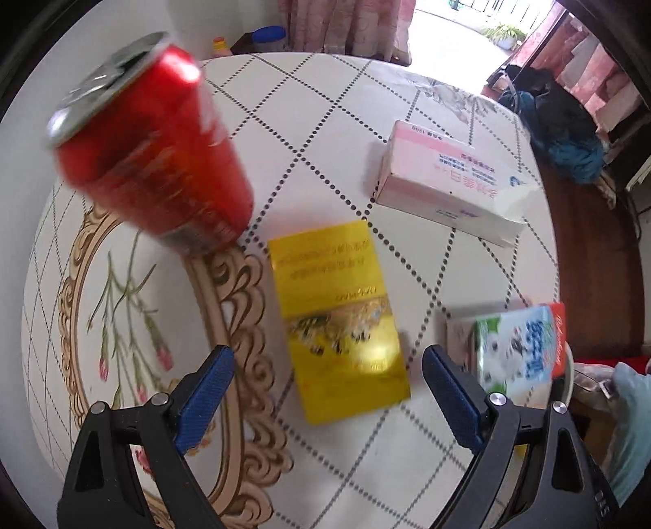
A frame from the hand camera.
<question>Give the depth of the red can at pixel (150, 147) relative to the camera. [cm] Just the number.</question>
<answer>5.0</answer>
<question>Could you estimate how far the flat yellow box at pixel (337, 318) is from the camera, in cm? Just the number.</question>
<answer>12.0</answer>
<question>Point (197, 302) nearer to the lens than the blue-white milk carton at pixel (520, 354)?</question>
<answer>No.</answer>
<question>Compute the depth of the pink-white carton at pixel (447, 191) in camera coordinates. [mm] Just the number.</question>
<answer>113</answer>
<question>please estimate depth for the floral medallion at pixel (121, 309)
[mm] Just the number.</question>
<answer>127</answer>
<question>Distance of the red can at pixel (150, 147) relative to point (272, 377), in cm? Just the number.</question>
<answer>12.0</answer>
